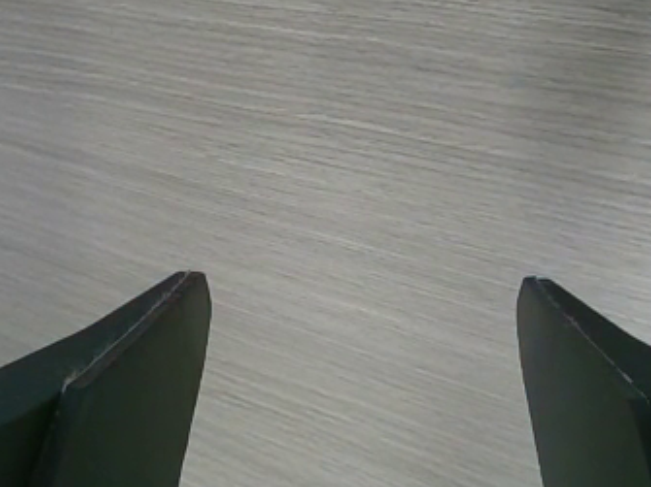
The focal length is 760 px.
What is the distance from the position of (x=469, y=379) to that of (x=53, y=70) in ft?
0.86

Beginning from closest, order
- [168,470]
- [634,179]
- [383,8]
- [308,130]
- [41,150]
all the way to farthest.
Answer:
[168,470], [634,179], [383,8], [308,130], [41,150]

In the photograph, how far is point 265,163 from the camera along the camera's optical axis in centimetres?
34.9

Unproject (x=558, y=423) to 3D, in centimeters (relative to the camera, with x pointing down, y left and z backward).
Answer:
(2.8, -3.6, -11.8)

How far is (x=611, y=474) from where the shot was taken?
0.09 m

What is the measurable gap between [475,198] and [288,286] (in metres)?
0.10

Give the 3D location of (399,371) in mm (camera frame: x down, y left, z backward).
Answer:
(57, -34, -344)

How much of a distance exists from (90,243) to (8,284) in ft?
0.26

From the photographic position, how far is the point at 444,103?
11.73 inches

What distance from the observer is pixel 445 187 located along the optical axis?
12.11 inches

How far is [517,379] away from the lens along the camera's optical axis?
1.036 feet

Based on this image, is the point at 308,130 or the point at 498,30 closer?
the point at 498,30

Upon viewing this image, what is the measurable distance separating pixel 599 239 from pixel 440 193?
0.215ft

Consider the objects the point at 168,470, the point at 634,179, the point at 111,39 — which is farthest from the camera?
the point at 111,39

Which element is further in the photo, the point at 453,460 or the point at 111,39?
the point at 111,39

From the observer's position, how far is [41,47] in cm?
40.1

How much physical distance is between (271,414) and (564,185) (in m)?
0.19

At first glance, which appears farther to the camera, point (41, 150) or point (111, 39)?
point (41, 150)

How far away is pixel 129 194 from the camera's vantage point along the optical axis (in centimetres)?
39.8

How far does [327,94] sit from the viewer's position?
12.71 inches

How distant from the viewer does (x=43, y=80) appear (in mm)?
406

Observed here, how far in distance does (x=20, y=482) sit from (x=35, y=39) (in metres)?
0.37

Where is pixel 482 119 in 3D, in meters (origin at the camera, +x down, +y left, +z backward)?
(-0.049, -0.062, -0.291)
